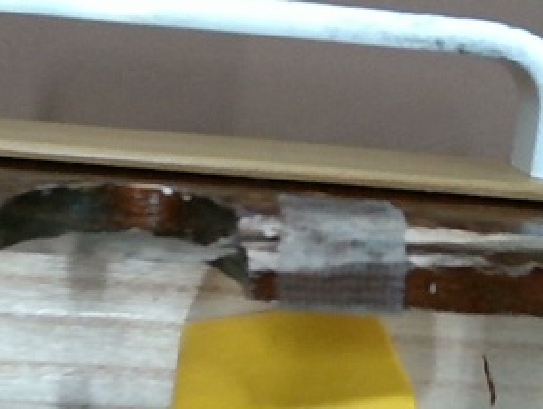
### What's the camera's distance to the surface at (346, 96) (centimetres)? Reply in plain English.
It's roughly 29.3 cm from the lens.

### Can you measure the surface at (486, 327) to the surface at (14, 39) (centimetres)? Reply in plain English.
Close to 20.1 cm.

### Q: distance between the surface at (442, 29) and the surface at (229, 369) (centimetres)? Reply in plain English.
Estimated: 8.2 cm.

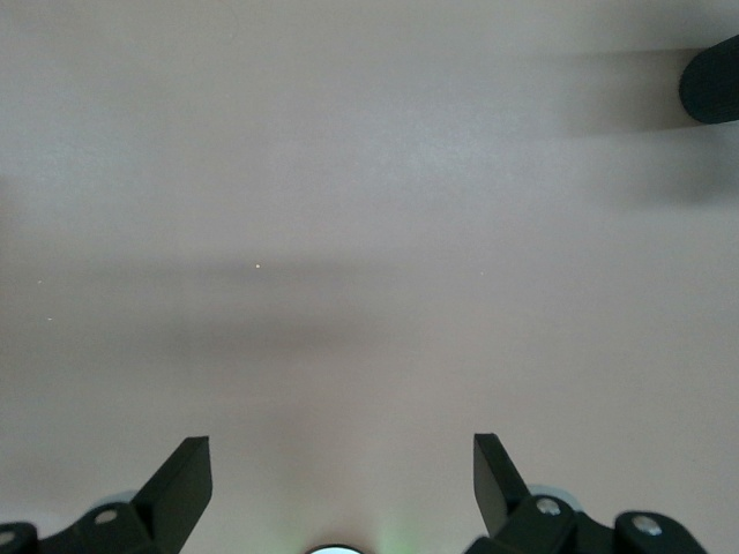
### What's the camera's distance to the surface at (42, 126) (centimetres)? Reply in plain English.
It's roughly 59.1 cm from the lens.

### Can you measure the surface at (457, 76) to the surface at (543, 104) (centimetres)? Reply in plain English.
Close to 11.8 cm.

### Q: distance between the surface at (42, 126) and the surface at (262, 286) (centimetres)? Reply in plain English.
Estimated: 36.1 cm.

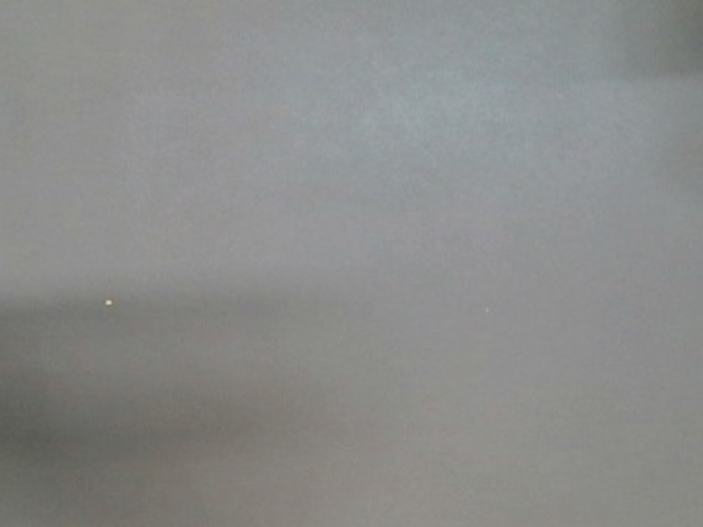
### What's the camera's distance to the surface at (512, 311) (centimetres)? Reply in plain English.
It's roughly 63.1 cm from the lens.

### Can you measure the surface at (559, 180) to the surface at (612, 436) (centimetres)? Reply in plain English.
Close to 22.2 cm.

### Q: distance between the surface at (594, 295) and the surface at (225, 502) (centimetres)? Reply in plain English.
Estimated: 35.8 cm.

